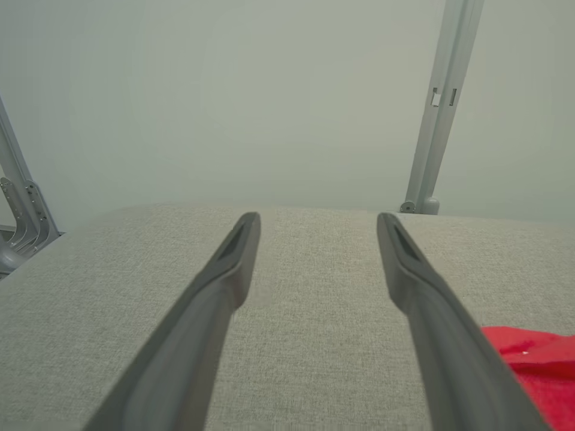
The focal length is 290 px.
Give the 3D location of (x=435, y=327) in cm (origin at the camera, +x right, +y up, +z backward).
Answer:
(3.4, -2.6, -6.5)

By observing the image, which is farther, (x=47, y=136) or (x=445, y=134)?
(x=47, y=136)

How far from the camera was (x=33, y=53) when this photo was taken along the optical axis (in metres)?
0.618

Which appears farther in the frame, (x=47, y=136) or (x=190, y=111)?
(x=47, y=136)

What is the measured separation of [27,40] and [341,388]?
2.803 feet

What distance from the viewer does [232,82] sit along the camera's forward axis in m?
0.605

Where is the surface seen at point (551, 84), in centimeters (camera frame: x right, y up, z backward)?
(54.1, 27.0, -53.4)

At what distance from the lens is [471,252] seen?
1.020 feet

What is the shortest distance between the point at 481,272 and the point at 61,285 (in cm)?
41.4

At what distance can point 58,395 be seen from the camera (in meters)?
0.199

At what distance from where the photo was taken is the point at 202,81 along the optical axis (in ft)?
2.001

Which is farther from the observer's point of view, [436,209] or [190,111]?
[436,209]

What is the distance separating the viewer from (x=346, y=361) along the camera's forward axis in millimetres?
208

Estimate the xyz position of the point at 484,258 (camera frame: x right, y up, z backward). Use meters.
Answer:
(0.216, -0.047, -0.303)

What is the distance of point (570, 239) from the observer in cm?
34.2

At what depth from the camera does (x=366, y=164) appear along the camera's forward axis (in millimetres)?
661

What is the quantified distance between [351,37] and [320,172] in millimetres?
286

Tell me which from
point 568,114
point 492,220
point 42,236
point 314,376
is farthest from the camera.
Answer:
point 42,236

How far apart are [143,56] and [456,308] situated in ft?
2.351

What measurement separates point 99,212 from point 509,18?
1.041 metres

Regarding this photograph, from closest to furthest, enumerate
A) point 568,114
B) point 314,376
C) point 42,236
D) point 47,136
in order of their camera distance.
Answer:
1. point 314,376
2. point 568,114
3. point 47,136
4. point 42,236

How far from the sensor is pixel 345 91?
0.588m

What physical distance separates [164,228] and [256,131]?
14.00 inches
